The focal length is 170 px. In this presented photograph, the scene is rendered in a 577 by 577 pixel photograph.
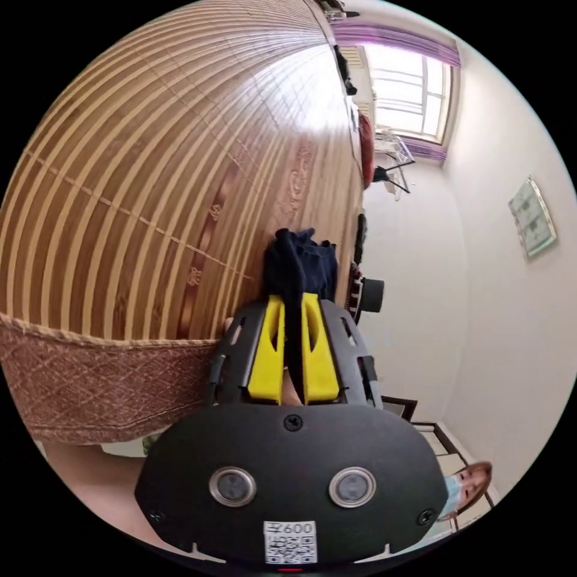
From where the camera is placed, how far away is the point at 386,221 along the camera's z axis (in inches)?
130.26

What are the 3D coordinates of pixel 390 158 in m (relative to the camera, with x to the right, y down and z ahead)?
(2.244, -3.012, 2.705)

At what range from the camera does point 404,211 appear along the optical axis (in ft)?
10.352

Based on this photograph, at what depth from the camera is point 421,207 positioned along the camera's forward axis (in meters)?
3.001

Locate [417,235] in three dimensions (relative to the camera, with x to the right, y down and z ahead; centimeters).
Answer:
(283.0, -129.2, 304.2)

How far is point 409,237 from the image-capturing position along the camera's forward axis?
3.110m

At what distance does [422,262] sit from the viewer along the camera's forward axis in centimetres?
297.1

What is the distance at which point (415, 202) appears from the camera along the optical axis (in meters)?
3.062

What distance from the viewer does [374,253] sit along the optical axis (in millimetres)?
3389

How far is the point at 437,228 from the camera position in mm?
2845

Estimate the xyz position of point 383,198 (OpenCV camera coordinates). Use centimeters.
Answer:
(220.4, -226.3, 332.7)

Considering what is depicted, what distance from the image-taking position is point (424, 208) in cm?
297.3
